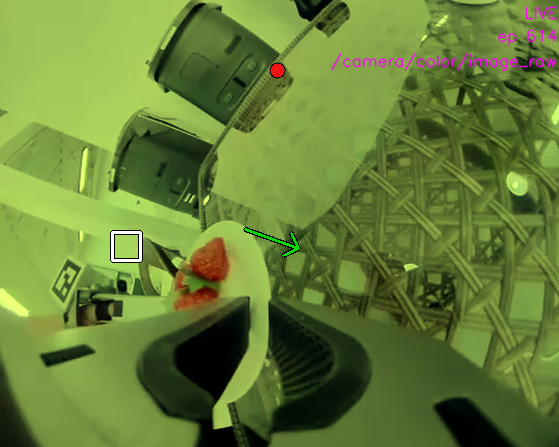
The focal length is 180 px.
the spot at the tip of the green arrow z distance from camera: 17.2cm
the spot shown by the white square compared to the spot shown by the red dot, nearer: the spot shown by the red dot
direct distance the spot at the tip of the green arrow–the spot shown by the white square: 174.4cm
